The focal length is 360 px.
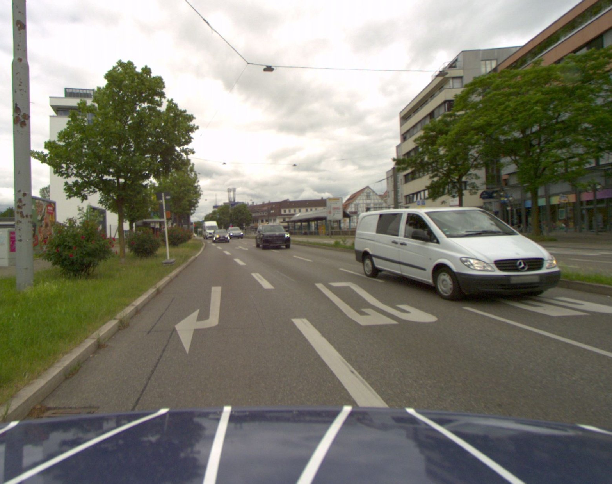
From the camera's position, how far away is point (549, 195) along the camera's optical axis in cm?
3986

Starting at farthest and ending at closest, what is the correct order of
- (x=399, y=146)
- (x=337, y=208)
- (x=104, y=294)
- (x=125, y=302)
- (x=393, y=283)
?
(x=399, y=146) → (x=337, y=208) → (x=393, y=283) → (x=104, y=294) → (x=125, y=302)

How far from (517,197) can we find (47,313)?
171 ft

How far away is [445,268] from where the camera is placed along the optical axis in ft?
26.2

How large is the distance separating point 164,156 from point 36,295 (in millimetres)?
9359

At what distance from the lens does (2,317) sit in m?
4.96

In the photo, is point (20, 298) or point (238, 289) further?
point (238, 289)

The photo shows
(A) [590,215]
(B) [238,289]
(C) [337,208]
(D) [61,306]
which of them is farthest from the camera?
(C) [337,208]

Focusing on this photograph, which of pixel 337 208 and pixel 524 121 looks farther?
pixel 337 208

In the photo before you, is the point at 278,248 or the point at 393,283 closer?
the point at 393,283

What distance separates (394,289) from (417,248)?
162 cm

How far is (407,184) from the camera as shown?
70.0 meters

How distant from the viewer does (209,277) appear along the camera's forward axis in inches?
462

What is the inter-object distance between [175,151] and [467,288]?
12670 millimetres

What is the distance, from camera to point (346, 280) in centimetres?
1116

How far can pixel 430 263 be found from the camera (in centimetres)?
810

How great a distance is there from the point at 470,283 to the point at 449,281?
0.37 meters

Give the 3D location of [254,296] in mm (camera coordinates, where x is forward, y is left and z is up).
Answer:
(8539, 1293, -1319)

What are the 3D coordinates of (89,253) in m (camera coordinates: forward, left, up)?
(8.49, 5.75, -0.33)

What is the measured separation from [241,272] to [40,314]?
26.4 feet

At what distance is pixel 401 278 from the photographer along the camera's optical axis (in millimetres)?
9204

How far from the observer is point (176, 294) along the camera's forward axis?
28.3 feet

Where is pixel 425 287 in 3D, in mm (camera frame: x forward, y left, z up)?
(8236, -2364, -944)
